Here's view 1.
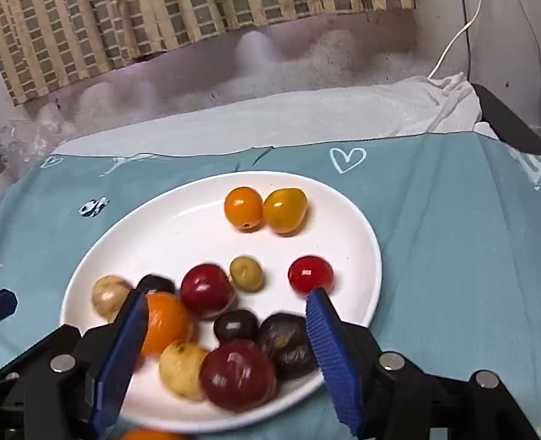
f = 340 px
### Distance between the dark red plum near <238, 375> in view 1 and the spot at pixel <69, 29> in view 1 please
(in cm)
122.8 centimetres

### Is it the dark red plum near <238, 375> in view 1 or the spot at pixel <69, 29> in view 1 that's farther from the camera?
The spot at pixel <69, 29> in view 1

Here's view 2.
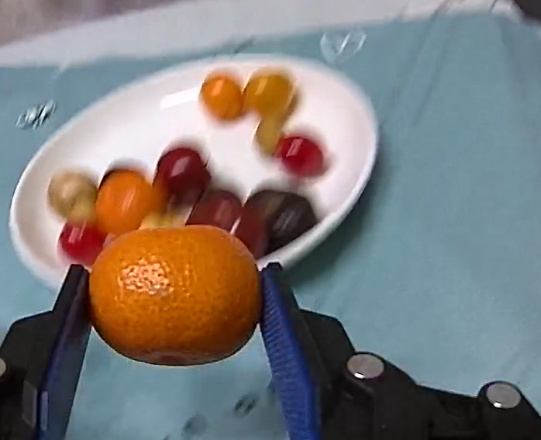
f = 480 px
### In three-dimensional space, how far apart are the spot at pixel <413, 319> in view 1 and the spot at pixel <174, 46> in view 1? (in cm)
85.9 centimetres

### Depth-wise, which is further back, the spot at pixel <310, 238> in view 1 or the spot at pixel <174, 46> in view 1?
The spot at pixel <174, 46> in view 1

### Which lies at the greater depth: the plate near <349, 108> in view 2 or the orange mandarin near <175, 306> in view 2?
The plate

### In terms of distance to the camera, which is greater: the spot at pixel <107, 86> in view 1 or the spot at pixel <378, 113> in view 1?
The spot at pixel <107, 86> in view 1

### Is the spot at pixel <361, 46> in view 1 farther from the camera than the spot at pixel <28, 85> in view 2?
Yes

